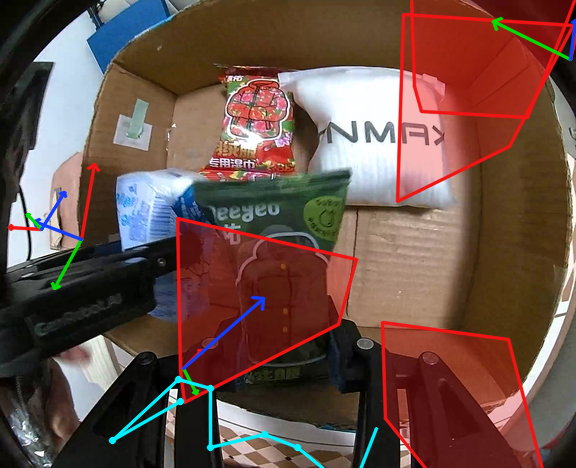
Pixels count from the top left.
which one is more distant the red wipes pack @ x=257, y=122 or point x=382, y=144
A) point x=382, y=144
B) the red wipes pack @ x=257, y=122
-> B
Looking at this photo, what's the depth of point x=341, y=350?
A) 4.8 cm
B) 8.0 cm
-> B
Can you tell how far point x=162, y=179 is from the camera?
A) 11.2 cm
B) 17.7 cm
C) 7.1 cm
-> A
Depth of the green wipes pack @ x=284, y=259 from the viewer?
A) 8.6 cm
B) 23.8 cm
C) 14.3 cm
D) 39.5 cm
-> A
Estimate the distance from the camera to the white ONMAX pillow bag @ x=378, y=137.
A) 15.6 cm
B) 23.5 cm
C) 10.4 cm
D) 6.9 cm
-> C
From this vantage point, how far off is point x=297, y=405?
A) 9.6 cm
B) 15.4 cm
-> A
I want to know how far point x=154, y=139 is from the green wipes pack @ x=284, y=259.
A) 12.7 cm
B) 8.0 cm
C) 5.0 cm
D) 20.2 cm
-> D
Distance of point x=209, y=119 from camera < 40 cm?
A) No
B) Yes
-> B
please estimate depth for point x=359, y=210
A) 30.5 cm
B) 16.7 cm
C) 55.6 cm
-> B
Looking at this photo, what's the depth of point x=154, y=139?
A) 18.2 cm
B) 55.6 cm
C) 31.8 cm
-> A
